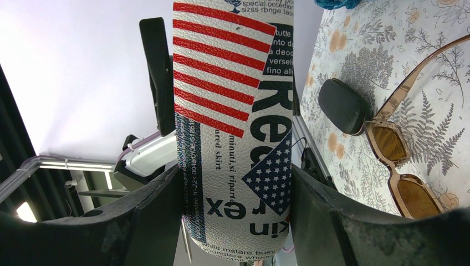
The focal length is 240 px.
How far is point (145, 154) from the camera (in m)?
0.421
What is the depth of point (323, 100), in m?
0.470
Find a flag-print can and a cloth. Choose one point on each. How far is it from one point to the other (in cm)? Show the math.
Flag-print can: at (234, 52), depth ~ 10.2 cm
Cloth: at (379, 37), depth ~ 36.1 cm
Difference in the image plane ~ 24.6 cm
Depth difference = 36.1 - 10.2 = 25.9 cm
Total distance = sqrt(difference in the image plane**2 + depth difference**2) = sqrt(24.6**2 + 25.9**2) = 35.7 cm
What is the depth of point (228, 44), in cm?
10.2
